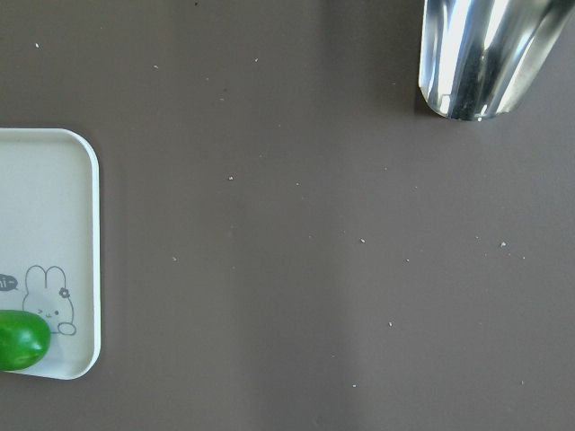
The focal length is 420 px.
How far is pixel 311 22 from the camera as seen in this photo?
12.59 inches

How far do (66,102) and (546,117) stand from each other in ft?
1.26

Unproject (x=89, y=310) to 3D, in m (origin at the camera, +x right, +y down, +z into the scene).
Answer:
(-0.178, 0.086, 0.372)

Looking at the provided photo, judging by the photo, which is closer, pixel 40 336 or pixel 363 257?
pixel 363 257

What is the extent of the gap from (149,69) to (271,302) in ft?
0.72

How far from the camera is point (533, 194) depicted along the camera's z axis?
0.30 metres

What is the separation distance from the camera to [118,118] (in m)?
0.35

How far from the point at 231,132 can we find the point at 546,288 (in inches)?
10.54

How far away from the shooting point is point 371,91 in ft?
1.04

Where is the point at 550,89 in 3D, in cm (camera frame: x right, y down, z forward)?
(18.6, -8.9, 29.4)

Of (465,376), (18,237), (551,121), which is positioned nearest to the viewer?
(551,121)

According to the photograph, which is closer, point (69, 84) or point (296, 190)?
point (296, 190)

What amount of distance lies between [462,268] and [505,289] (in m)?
0.04

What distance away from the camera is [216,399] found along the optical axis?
0.36 m

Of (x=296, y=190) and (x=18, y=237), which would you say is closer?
(x=296, y=190)

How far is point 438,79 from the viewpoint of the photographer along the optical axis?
289mm

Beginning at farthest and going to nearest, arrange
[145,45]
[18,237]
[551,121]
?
[18,237], [145,45], [551,121]

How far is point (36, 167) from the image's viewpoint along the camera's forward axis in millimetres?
369

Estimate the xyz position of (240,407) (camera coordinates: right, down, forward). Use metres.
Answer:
(-0.041, 0.165, 0.355)

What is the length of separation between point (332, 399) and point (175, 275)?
0.547ft

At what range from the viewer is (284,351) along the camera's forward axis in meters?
0.34

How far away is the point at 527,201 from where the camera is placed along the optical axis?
0.30 metres

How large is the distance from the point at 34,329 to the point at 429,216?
1.124ft
